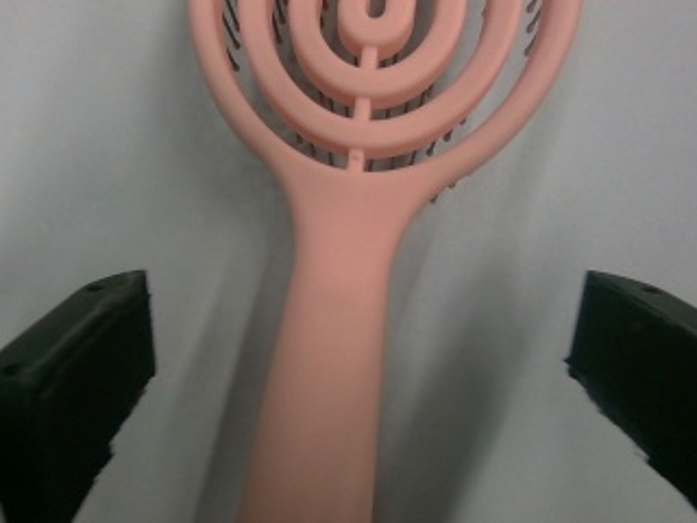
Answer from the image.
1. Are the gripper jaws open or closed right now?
open, not gripping anything
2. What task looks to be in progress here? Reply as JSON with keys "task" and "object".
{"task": "positioning the gripper to pick up an object", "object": "pink hairbrush"}
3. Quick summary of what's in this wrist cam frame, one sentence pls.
A pink hairbrush with a spiral-shaped open head lies on a plain grey-white surface, with a dark gripper finger on either side of its handle.
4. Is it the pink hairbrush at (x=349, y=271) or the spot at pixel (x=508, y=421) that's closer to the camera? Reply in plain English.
The closer one is the pink hairbrush at (x=349, y=271).
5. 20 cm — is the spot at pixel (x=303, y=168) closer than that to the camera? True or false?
true
